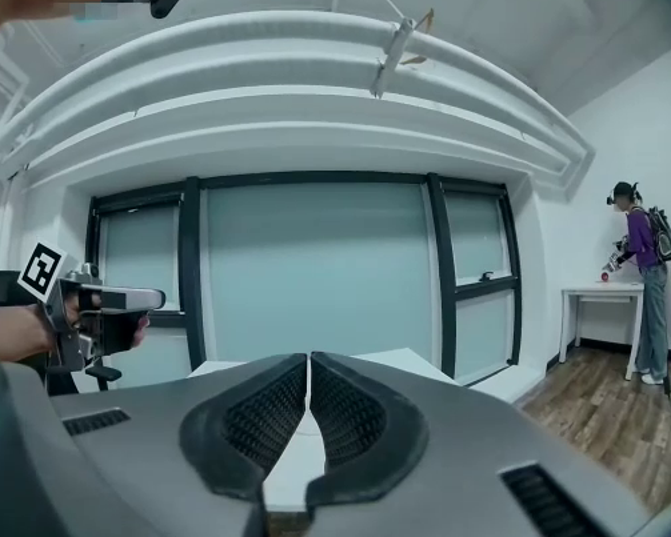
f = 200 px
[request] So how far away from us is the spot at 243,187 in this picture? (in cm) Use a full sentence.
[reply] From the lens, the spot at 243,187 is about 121.7 centimetres away.
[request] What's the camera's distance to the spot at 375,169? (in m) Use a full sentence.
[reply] The spot at 375,169 is at a depth of 1.333 metres.
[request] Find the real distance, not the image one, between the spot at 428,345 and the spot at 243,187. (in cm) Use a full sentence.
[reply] Measured point to point, the spot at 428,345 and the spot at 243,187 are 176.5 centimetres apart.
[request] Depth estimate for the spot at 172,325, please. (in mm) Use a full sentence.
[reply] Seen from the camera, the spot at 172,325 lies at a depth of 1031 millimetres.
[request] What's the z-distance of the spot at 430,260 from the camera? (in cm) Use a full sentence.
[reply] The estimated depth of the spot at 430,260 from the camera is 145.4 centimetres.
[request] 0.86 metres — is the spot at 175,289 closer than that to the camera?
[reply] no
